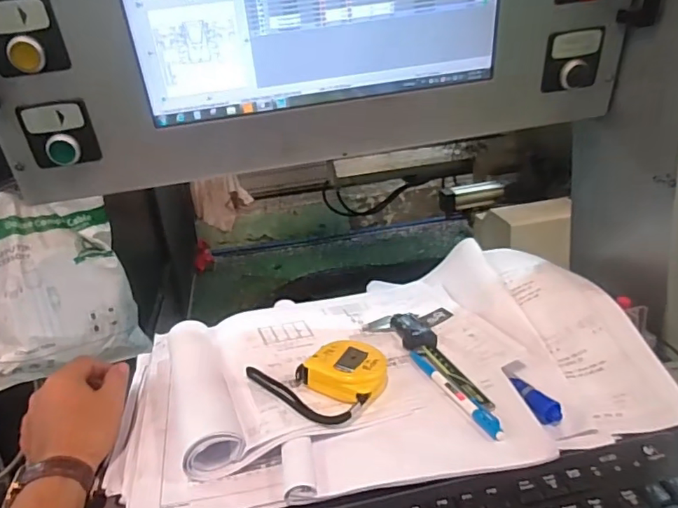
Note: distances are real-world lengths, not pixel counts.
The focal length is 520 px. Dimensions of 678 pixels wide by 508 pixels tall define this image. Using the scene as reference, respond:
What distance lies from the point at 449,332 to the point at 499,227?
1.124m

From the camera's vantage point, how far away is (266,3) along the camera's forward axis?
464 mm

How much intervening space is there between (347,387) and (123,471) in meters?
0.204

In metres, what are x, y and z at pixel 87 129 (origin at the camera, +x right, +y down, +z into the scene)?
(-0.234, -0.115, 0.478)

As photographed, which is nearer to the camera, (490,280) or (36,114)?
(36,114)

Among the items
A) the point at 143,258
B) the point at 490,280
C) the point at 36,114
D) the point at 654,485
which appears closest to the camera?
the point at 654,485

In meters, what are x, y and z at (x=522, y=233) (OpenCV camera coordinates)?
(0.530, -0.059, 1.536)

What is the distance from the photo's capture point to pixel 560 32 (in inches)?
20.95

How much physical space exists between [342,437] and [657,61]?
46.5 centimetres

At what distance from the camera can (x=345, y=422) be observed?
45.1 centimetres

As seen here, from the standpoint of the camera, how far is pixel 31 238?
2.302ft

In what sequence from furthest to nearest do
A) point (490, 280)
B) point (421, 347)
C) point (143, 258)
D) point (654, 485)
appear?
point (143, 258), point (490, 280), point (421, 347), point (654, 485)

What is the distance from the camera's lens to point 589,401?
48.2cm

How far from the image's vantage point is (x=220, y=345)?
0.541m

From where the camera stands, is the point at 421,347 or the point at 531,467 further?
the point at 421,347

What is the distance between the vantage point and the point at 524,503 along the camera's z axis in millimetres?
379

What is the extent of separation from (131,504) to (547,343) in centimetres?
42.7

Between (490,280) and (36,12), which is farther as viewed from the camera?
(490,280)

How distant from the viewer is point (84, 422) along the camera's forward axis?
1.460 ft

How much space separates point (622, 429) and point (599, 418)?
0.064ft

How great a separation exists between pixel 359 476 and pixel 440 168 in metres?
2.401

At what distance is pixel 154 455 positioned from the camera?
0.448 meters

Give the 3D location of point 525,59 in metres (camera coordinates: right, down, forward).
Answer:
(0.189, -0.197, 0.541)
